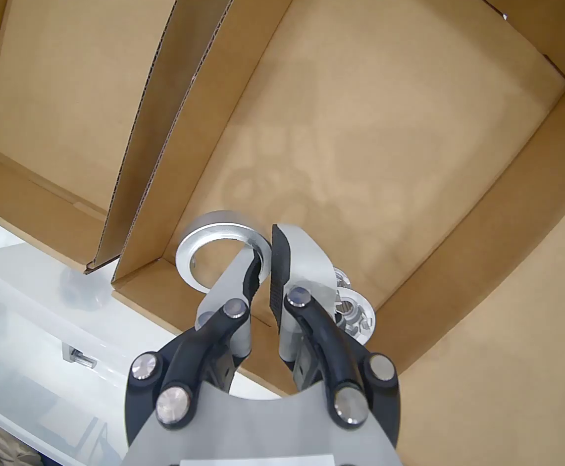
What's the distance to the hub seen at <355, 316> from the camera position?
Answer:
Around 16.6 cm.
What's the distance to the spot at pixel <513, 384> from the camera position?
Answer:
Around 15.5 cm.
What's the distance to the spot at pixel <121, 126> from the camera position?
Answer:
Around 19.4 cm.
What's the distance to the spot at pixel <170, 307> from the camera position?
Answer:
Around 18.3 cm.
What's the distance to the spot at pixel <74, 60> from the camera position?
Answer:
Around 17.9 cm.
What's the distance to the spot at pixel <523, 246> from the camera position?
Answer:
Around 14.3 cm.
